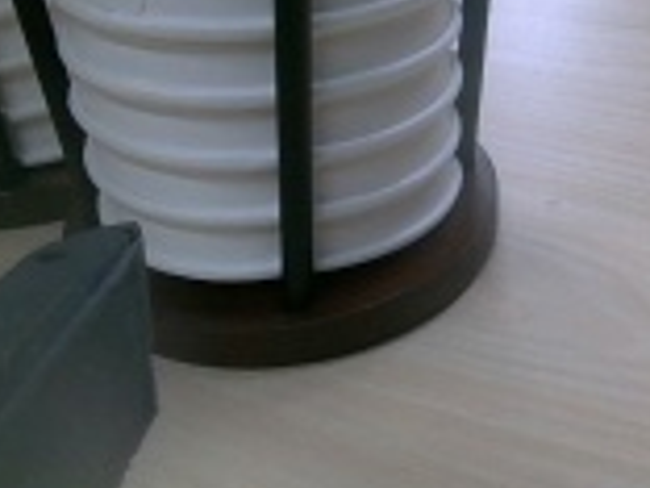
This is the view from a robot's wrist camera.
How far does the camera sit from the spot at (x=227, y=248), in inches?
About 7.5 inches.
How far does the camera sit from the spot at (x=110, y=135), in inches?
About 7.5 inches.
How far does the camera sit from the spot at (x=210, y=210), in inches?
About 7.3 inches.
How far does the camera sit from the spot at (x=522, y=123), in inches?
About 10.8 inches.
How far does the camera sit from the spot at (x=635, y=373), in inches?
About 7.2 inches.
